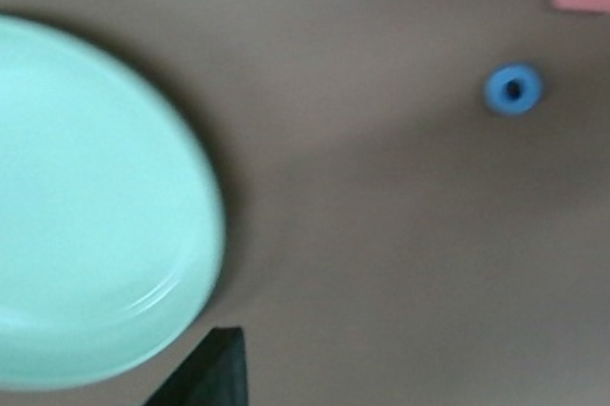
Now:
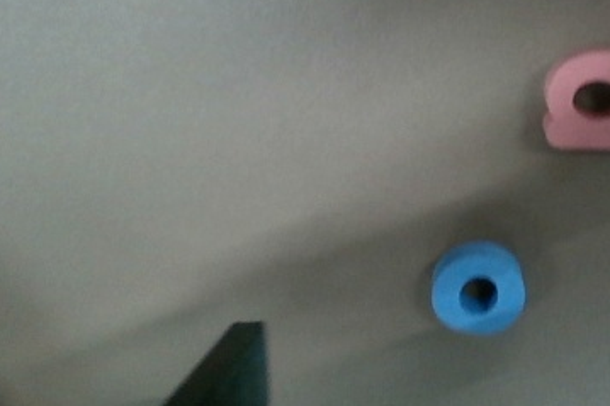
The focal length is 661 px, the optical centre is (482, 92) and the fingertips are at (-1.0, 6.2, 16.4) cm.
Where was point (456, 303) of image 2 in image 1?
[499, 97]
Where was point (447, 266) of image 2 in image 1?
[496, 74]
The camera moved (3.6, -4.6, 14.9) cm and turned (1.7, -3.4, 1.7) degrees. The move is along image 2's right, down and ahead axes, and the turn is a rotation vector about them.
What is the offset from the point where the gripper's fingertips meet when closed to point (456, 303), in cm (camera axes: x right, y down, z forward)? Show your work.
In image 1: (499, 97)
Lens distortion: small
With the camera's turn undone = (499, 97) rotated by (-1.7, 3.4, -1.7) degrees = (539, 116)
Parallax in y = 116 - 303 = -187 px
Pixels from centre = 116 - 92 = 24 px
Depth = (focal length * move down - pixels from centre * move ahead) / parallax = (661 * (-4.6) - 24 * 14.9) / (-187) = (-3040.6 - 357.6) / (-187) = -3398.2 / (-187) = 18.2 cm
Right of the camera = (x - centre x) * depth / focal length = (456 - 482) * 18.2 / 661 = -0.7 cm
Down from the camera = (y - centre y) * depth / focal length = (303 - 92) * 18.2 / 661 = 5.8 cm
Offset = (right, down, depth) - fingertips = (-0.7, 5.8, 18.2) - (-1.0, 6.2, 16.4) = (0.3, -0.4, 1.8) cm
Would the fingertips close on that exact spot? no
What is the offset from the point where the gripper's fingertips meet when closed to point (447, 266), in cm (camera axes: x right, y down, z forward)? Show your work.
In image 1: (496, 74)
Lens distortion: small
With the camera's turn undone = (496, 74) rotated by (-1.7, 3.4, -1.7) degrees = (535, 93)
Parallax in y = 93 - 266 = -173 px
Pixels from centre = 93 - 92 = 1 px
Depth = (focal length * move down - pixels from centre * move ahead) / parallax = (661 * (-4.6) - 1 * 14.9) / (-173) = (-3040.6 - 14.9) / (-173) = -3055.5 / (-173) = 17.7 cm
Right of the camera = (x - centre x) * depth / focal length = (447 - 482) * 17.7 / 661 = -0.9 cm
Down from the camera = (y - centre y) * depth / focal length = (266 - 92) * 17.7 / 661 = 4.7 cm
Offset = (right, down, depth) - fingertips = (-0.9, 4.7, 17.7) - (-1.0, 6.2, 16.4) = (0.1, -1.5, 1.3) cm
Would the fingertips close on that exact spot? maybe
